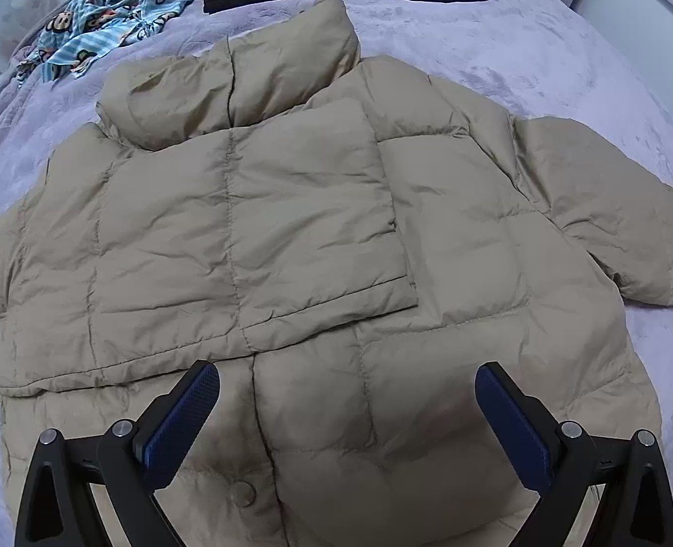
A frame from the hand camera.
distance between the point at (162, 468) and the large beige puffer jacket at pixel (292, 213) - 13.5 centimeters.
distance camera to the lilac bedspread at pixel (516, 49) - 26.6 centimeters.
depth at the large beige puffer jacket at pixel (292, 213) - 16.4 centimeters.
